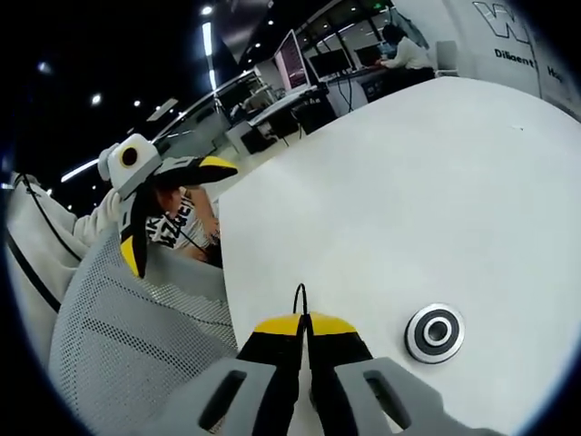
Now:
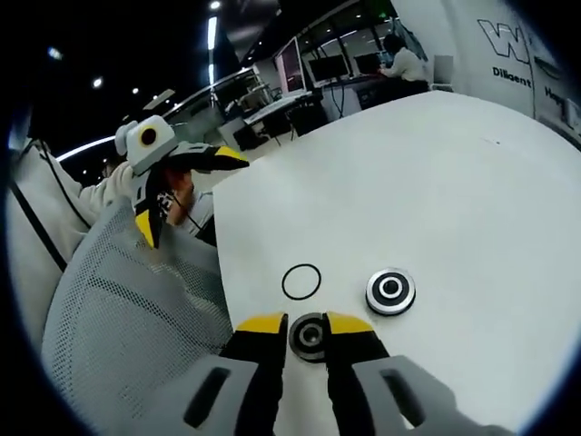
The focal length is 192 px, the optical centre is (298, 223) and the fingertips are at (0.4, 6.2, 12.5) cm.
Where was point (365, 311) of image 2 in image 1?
[402, 354]
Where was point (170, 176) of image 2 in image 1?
[159, 196]
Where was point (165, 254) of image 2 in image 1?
[161, 285]
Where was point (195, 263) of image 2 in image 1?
[197, 291]
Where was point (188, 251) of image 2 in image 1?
[188, 277]
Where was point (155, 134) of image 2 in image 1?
[136, 154]
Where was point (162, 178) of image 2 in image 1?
[152, 199]
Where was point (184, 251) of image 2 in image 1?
[184, 278]
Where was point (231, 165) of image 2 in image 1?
[219, 175]
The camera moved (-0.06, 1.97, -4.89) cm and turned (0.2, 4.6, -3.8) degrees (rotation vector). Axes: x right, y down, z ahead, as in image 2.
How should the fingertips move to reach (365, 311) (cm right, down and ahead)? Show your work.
Match in image 1: (402, 354)
Lens distortion: too large to triangulate
Estimated depth ≈ 14.7 cm
Right of the camera ≈ 5.8 cm
Down from the camera ≈ 7.6 cm
From the fingertips = (right, down, depth) - fingertips = (5.8, 7.6, 14.7) - (0.4, 6.2, 12.5) = (5.4, 1.4, 2.2) cm
Between the fingers? no
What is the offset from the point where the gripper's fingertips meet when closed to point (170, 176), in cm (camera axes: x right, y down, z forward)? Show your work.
Match in image 1: (159, 196)
Lens distortion: significant, but it mostly cancels in the depth
Corrected for the turn = (159, 196) rotated by (-0.2, -4.6, 3.8) degrees = (136, 185)
Parallax in x = 136 - 170 = -34 px
Pixels from centre = 136 - 298 = -162 px
Depth = (focal length * move right - pixels from centre * move ahead) / parallax = (192 * (-0.06) - (-162) * (-4.89)) / (-34) = (-11.52 - 792.18) / (-34) = -803.7 / (-34) = 23.6 cm
Right of the camera ≈ -19.3 cm
Down from the camera ≈ -7.0 cm
From the fingertips = (right, down, depth) - fingertips = (-19.3, -7.0, 23.6) - (0.4, 6.2, 12.5) = (-19.7, -13.2, 11.1) cm
Between the fingers? no
